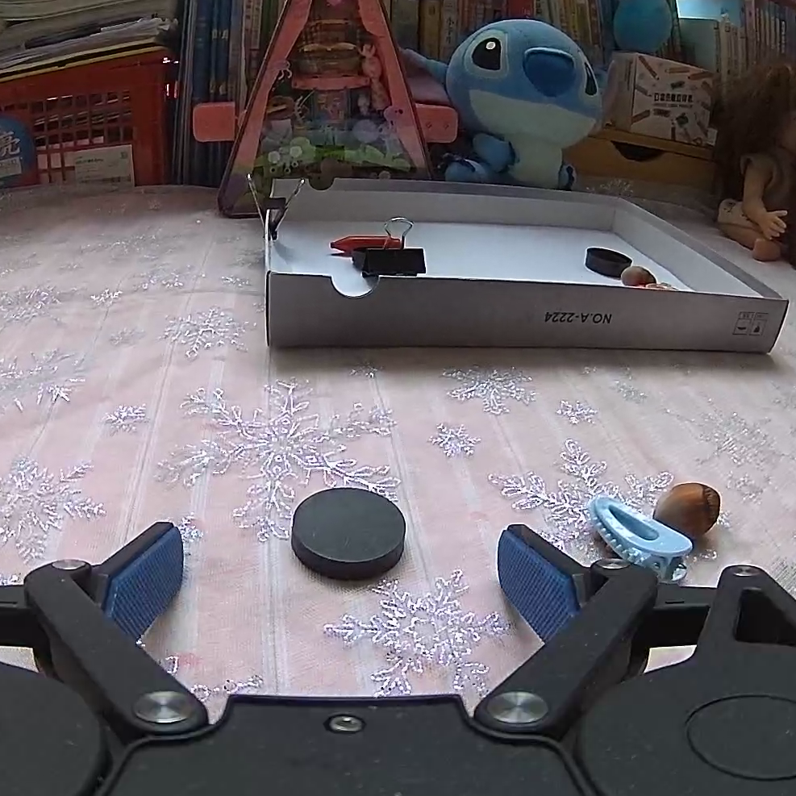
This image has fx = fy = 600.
Operator: For a narrow frame that holds only half the photo, right or left, which half should go in so the doll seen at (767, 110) is included?
Robot: right
Operator: If the two objects were slid sideways until they lined up along the camera's line of sight, which would block the other from view, the doll or the black disc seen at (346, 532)?
Robot: the black disc
Operator: If we want the doll and the black disc less likely to touch, which way should the doll be nudged sideways in the picture, right or left?
Robot: right
Operator: If the arm drove the camera straight at either of the doll or the black disc at the same speed, which would leave more time to stop before impact?
Robot: the doll
